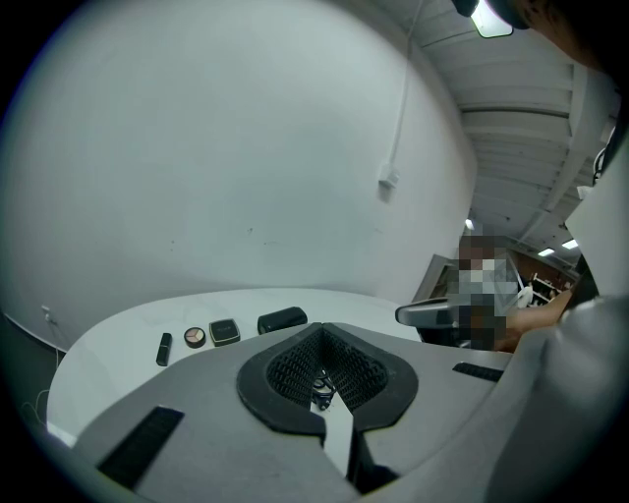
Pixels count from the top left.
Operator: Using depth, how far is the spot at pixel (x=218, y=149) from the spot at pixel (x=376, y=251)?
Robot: 31.7 in
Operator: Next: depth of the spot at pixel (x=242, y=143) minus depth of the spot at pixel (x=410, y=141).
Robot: -10.8 in
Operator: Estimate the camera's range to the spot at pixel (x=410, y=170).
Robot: 27.3 in
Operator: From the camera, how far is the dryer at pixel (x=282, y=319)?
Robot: 13.1 in
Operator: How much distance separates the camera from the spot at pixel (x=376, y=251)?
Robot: 30.4 in
